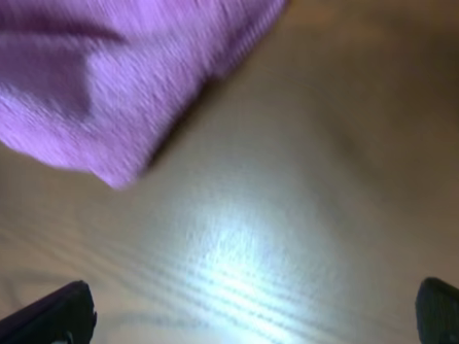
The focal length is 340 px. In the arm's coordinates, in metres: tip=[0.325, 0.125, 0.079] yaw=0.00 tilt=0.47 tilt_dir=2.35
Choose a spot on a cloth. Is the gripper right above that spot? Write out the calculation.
Cloth: pixel (68, 77)
Where the gripper would land: (306, 234)
Gap right in the image ≈ -0.143 m
Gap up in the image ≈ 0.088 m
Image right, in the arm's axes = (cos(yaw), sin(yaw)) = (cos(0.00), sin(0.00)) = (1.000, 0.000)
Image up, in the arm's axes = (-sin(yaw), cos(yaw)) = (0.000, 1.000)
Move = gap right · image right + gap up · image up = -0.143 · (1.000, 0.000) + 0.088 · (0.000, 1.000) = (-0.143, 0.088) m
Goal = tip + move = (0.325, 0.125) + (-0.143, 0.088) = (0.182, 0.213) m
Length of the move = √((-0.143)² + 0.088²) = 0.168 m
Lined up (within 0.02 m)? 0.168 ≥ 0.02, so no
